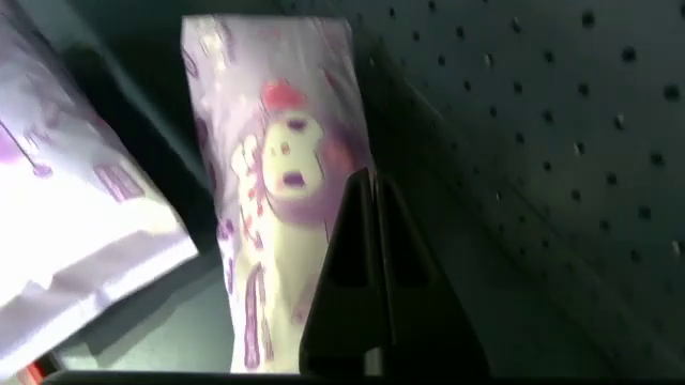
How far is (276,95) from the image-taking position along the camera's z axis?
6.44 inches

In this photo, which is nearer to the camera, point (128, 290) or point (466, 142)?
point (128, 290)

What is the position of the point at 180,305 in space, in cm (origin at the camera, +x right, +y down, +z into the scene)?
(-10.3, 7.3, 22.6)

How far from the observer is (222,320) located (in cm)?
22.1

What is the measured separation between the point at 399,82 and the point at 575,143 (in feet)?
0.422

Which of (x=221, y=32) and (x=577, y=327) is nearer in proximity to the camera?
(x=221, y=32)

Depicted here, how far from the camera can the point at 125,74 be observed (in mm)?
296

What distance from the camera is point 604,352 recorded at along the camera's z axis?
26.7cm

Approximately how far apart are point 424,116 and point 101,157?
8.43 inches

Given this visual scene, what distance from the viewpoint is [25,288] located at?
137 mm

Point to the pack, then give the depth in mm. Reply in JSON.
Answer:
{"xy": [273, 182], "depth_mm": 153}

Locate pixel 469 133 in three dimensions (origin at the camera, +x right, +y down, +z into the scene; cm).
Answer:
(9.2, -4.2, 25.5)

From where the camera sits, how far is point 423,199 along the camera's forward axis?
28.8cm

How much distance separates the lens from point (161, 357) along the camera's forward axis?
21.0 centimetres

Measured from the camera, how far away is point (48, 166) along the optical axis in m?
0.151

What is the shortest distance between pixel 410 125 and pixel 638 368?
0.796 ft

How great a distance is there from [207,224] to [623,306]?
0.291m
